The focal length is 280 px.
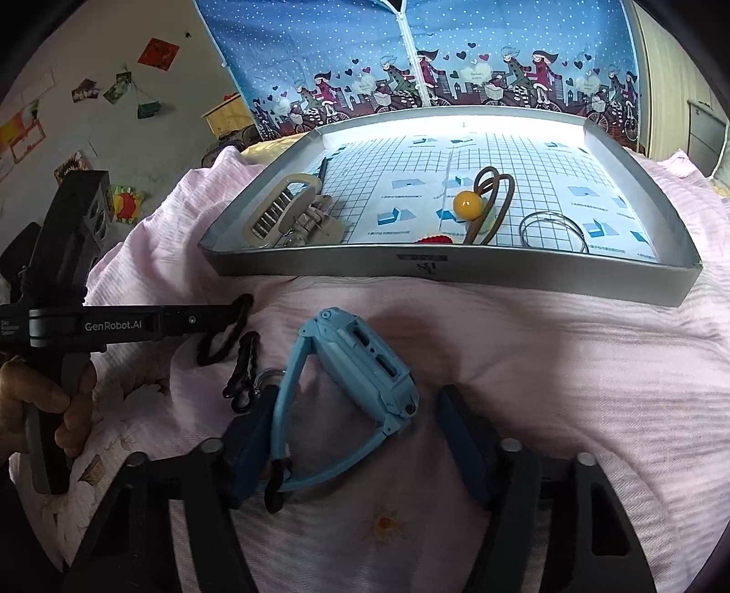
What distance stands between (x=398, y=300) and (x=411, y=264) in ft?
0.06

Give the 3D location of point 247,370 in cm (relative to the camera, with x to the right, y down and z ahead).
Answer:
(-5.9, 2.7, 13.7)

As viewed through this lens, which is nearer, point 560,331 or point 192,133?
point 560,331

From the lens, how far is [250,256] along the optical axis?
0.558ft

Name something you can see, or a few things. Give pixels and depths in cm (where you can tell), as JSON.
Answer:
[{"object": "hair tie", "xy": [215, 351]}, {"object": "short black braided strap", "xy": [247, 361], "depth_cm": 14.2}, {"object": "tray", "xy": [456, 274], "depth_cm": 12.7}, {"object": "light blue watch", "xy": [365, 365], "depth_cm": 9.5}, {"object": "clear ring", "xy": [552, 231]}, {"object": "yellow bead", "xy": [468, 203], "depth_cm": 14.4}]

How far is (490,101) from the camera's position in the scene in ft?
1.96

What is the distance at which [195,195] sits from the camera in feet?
0.94

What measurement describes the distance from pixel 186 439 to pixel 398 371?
99mm

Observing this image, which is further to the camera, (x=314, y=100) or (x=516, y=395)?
(x=314, y=100)

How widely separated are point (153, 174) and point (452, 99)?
6.706 ft

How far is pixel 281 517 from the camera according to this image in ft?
0.27

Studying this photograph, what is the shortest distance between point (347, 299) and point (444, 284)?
4.9 cm

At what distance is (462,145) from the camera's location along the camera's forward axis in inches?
9.14

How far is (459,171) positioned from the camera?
20.2 centimetres

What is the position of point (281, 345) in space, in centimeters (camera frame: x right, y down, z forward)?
(-4.1, 1.4, 14.2)

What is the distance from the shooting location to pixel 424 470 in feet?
0.29

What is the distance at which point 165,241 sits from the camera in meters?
0.27

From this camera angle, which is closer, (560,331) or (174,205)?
(560,331)
